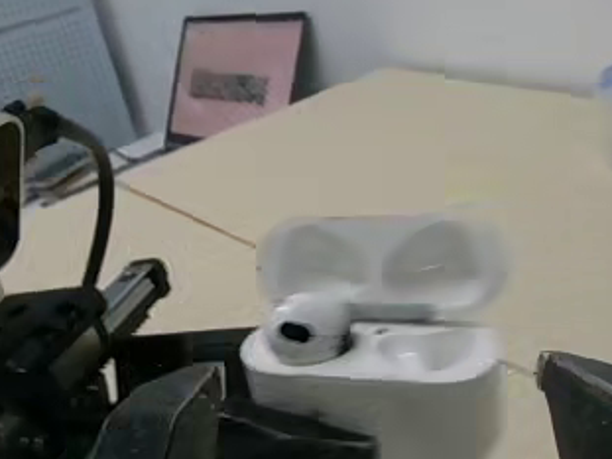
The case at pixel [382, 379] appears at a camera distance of 14.0 cm.
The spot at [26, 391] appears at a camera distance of 17.5 cm.
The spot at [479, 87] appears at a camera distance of 83.0 cm.
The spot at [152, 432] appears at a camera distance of 7.5 cm.
